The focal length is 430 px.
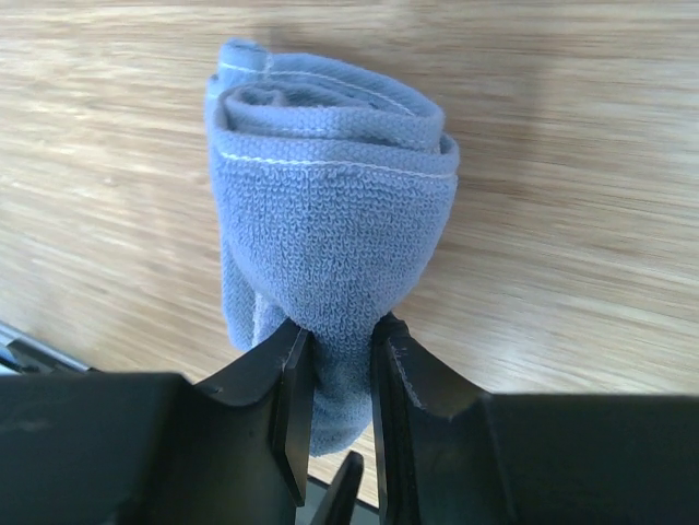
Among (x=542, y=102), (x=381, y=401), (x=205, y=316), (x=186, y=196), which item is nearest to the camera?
(x=381, y=401)

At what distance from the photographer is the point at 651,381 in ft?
0.458

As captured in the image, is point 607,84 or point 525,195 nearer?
point 607,84

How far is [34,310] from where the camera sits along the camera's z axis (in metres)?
0.380

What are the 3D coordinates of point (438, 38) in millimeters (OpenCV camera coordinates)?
(24, -60, 115)

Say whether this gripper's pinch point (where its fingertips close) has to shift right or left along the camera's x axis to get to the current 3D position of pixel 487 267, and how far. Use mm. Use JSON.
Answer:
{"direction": "right", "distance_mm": 49}

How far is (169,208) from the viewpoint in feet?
0.685

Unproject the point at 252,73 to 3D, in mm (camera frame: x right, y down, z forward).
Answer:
(-29, -55, 124)

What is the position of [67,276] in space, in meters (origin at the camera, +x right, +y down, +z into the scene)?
(-0.207, 0.010, 0.309)

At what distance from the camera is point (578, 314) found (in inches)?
5.47

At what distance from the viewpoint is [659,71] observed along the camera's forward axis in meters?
0.097

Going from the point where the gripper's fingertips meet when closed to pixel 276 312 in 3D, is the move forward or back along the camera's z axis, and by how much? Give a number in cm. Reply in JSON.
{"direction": "back", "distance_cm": 2.6}

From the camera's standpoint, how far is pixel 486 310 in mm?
154

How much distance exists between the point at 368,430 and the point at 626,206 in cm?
17.1

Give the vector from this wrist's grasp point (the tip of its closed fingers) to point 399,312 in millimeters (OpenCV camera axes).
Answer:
(22, 3, 26)

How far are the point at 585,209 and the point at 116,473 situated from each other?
0.416 ft

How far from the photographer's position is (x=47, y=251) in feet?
0.989

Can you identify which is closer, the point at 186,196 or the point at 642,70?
the point at 642,70

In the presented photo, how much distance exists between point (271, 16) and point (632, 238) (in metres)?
0.127

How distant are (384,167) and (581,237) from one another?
6.9 centimetres

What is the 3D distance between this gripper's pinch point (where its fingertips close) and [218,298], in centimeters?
10.7

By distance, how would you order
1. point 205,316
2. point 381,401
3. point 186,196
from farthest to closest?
point 205,316 > point 186,196 > point 381,401

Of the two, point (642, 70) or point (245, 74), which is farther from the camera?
point (245, 74)

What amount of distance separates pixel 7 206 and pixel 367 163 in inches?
12.31

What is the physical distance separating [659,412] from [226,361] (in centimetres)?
25.8

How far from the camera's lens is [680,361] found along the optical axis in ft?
0.430

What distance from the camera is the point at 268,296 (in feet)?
0.391
